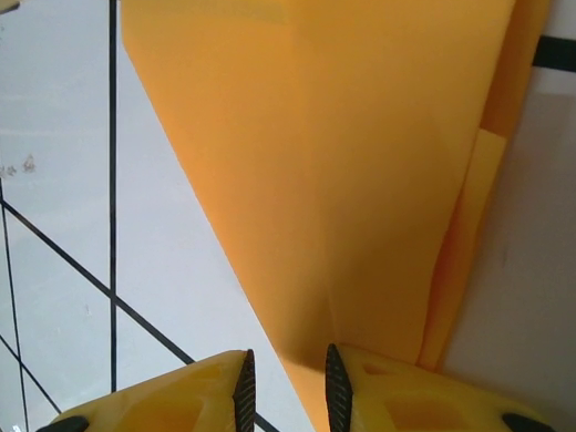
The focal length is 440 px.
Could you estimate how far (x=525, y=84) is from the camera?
0.201 feet

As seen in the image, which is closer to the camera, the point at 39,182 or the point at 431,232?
the point at 431,232

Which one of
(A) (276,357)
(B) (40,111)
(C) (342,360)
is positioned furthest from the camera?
(B) (40,111)

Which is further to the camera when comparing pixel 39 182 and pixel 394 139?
pixel 39 182

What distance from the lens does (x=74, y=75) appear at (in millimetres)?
141

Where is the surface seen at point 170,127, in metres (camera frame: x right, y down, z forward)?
(-0.031, -0.023, 0.114)

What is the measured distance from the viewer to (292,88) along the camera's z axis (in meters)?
0.086

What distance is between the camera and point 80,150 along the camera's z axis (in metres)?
0.149

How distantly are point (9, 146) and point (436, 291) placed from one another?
19.2 centimetres

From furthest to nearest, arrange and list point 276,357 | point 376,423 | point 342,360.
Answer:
point 276,357 > point 342,360 > point 376,423

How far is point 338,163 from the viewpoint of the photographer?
0.083m

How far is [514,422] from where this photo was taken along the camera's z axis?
0.061 meters

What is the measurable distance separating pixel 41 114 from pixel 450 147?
153mm

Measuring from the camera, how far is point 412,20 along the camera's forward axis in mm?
69

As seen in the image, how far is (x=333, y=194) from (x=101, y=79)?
0.289 feet

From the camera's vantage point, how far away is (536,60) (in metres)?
0.060

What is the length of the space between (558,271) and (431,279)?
2.0 centimetres

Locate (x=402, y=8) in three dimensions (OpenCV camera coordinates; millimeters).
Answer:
(18, -33, 69)

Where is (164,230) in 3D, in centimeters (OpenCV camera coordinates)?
(-3.6, 0.4, 12.7)

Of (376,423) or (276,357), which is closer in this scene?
(376,423)

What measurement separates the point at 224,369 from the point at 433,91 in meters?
0.060

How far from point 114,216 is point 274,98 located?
81 mm

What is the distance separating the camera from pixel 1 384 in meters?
0.290
